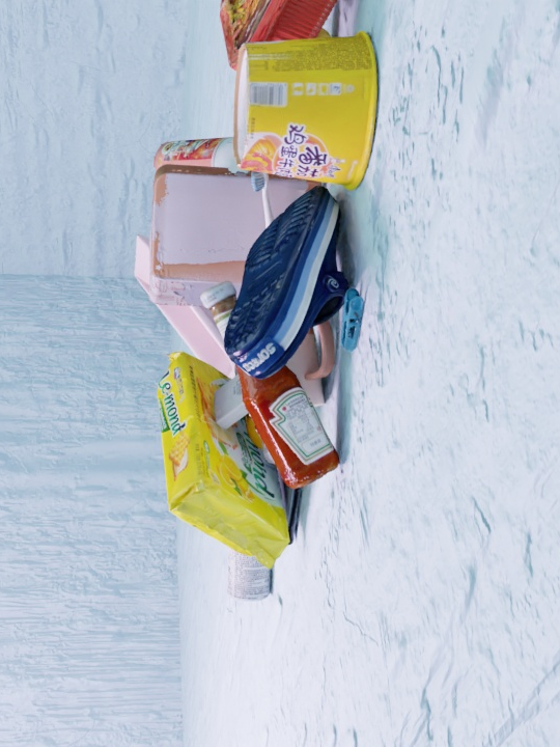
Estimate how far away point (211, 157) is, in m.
1.19
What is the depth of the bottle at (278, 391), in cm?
90.2
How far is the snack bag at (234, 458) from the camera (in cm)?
110.3
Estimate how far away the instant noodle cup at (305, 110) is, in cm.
85.0
